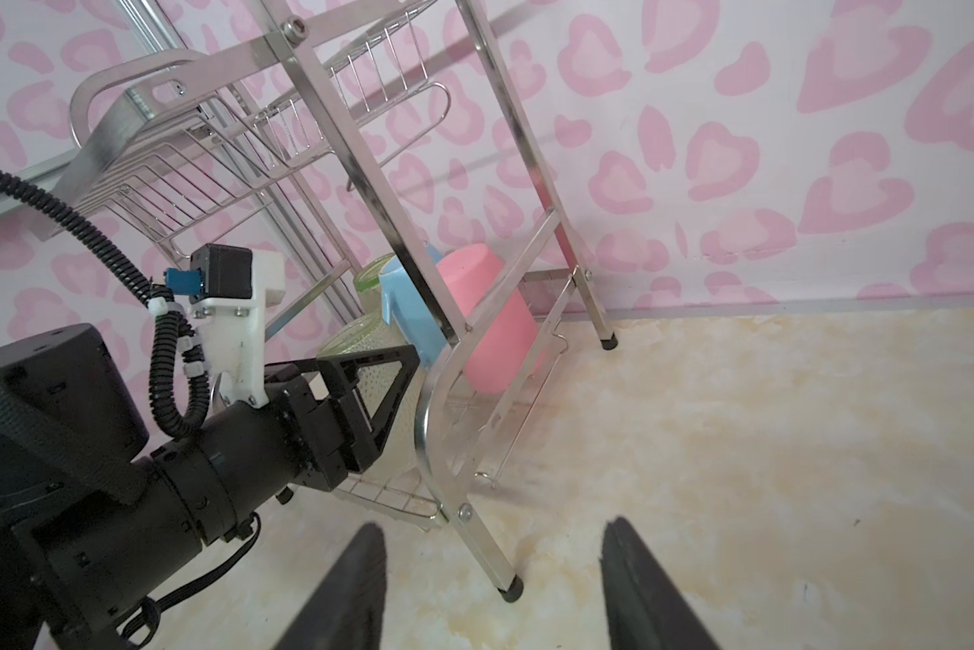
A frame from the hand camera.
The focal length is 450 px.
[request] Sideways distance, fingertips to the pink cup (cm)? Use signs: + is right.
[reply] -0.9
[request] Ignoring left-right and up-down, how far ahead of the fingers along the tool axis is the pink cup (cm)?
[reply] 26.0
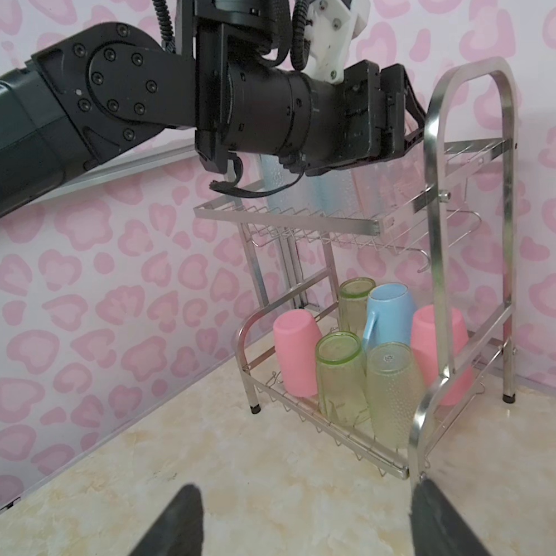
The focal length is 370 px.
[request] Sideways distance, fingertips to the blue mug (cm)? Count right as positive.
[reply] +12.6
[request] Ignoring left-right and up-down, how far ahead of the fingers along the tool axis is the rack at (393,222) (cm)?
[reply] 21.3
